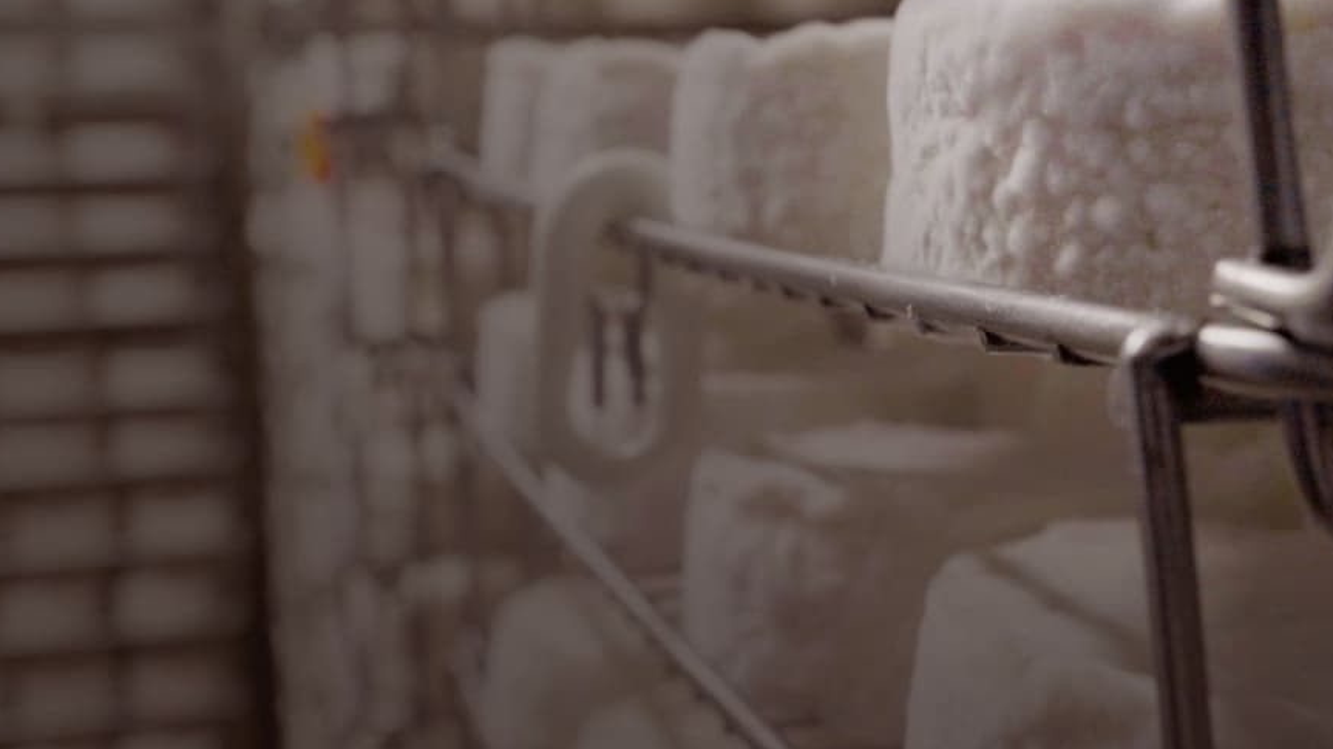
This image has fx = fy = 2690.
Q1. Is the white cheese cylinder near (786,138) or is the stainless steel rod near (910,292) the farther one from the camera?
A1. The white cheese cylinder.

